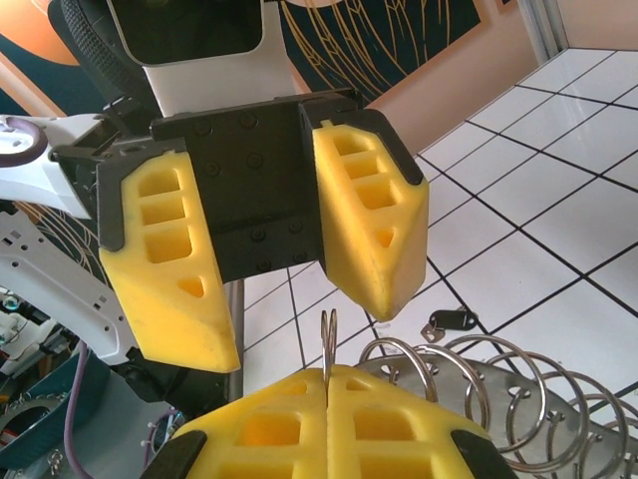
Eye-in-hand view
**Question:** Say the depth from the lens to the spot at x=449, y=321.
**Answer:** Roughly 15.9 inches.

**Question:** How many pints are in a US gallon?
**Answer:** Eight pints

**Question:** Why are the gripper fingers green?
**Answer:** They aren't green; they're yellow.

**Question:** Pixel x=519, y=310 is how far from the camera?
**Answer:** Roughly 14.5 inches.

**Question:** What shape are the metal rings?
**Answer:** Round

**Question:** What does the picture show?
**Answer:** Two robot grippers with yellow fingers work above a white surface with a black grid, with a row of metal rings on a plate nearby.

